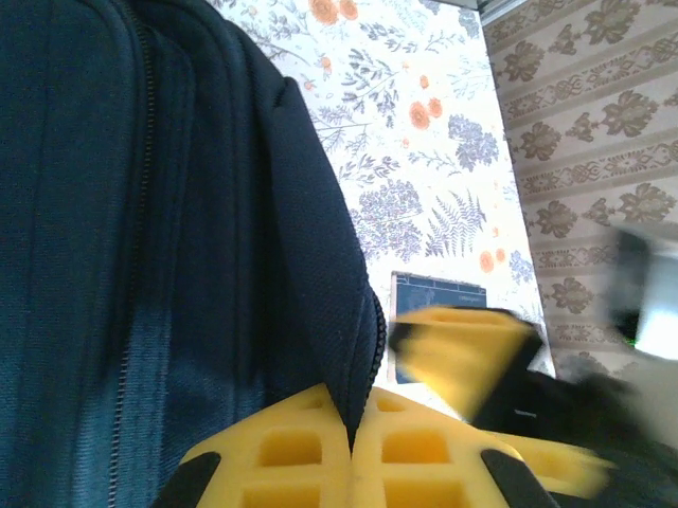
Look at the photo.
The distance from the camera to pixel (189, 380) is 0.109 m.
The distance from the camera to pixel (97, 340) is 0.102 m.
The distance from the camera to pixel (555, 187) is 0.718 m.
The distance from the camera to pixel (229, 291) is 0.111 m.
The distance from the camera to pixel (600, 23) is 0.617 m.
